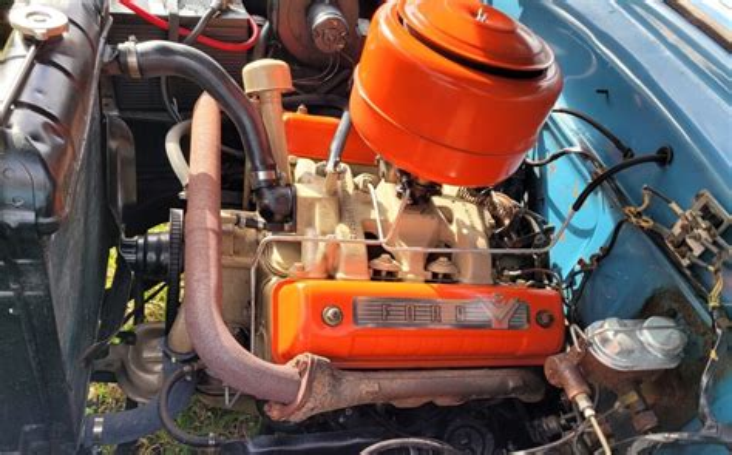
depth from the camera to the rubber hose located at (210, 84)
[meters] 1.94
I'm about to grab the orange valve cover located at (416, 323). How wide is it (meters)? 0.14
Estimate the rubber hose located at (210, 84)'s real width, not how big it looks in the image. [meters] 0.04
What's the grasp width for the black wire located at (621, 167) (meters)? 0.01
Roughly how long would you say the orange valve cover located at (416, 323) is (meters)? 0.49
